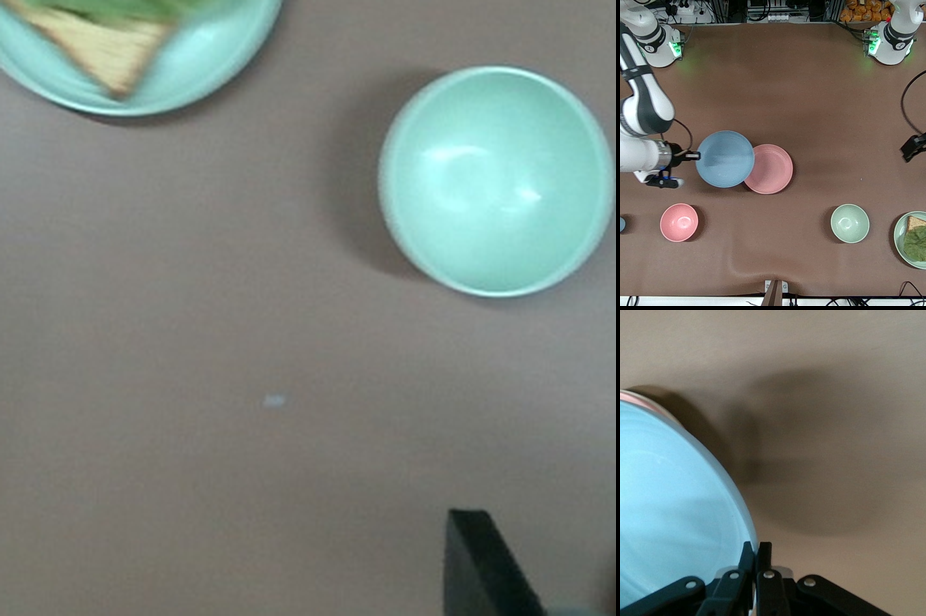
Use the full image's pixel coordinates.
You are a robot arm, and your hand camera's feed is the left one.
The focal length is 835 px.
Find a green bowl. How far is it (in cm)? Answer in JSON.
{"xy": [498, 178], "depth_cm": 52.7}
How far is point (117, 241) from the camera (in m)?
0.531
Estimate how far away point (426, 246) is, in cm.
52.0
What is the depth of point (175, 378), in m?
0.531
